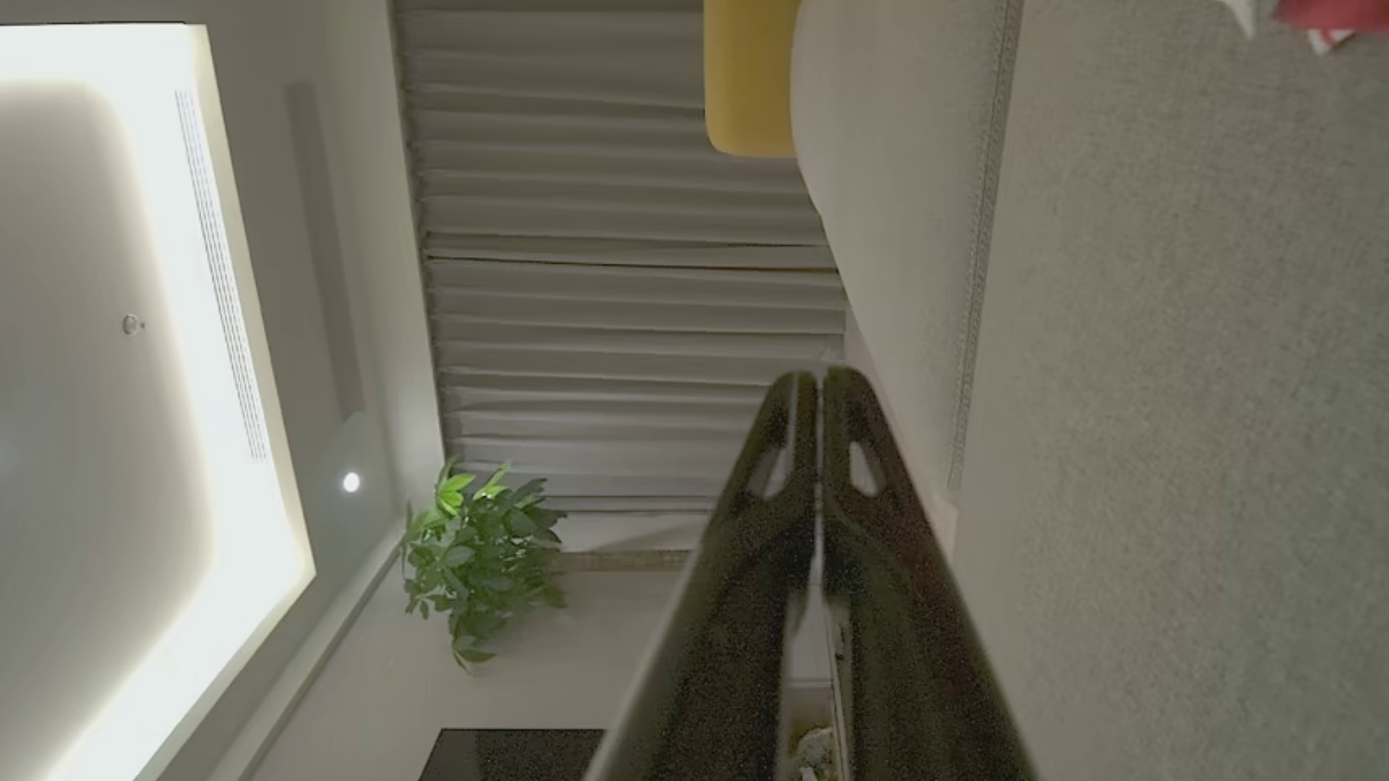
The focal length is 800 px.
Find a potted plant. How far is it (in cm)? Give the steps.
Location: (482, 542)
Endpoints: (408, 610), (548, 508)
Apparent size = sqrt((548 - 408)**2 + (610 - 508)**2) = 173 px
Actual size ~ 77.4 cm
Distance from the camera = focal length * actual size / apparent size = 800 * 77.4 / 173 = 357.9 cm
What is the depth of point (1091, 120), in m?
0.269
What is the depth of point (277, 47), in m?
3.118
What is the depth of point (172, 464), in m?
2.894
